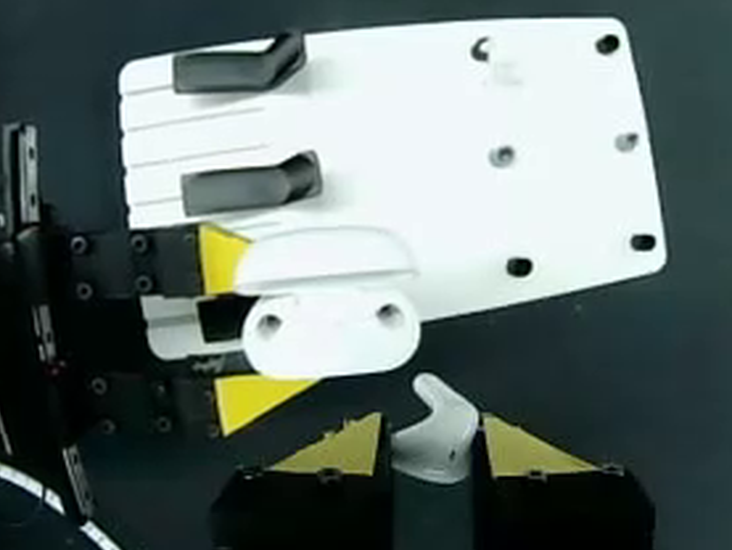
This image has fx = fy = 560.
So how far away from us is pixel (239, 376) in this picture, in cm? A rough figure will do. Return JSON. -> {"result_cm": 16}
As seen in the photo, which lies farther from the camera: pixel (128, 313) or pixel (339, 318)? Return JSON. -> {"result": "pixel (128, 313)"}
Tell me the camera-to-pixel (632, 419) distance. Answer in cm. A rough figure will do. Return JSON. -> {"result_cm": 32}
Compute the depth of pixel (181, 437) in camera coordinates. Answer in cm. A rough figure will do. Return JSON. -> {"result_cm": 29}
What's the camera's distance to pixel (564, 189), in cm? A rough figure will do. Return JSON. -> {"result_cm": 29}
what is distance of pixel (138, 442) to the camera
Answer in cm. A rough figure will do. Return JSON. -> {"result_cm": 29}
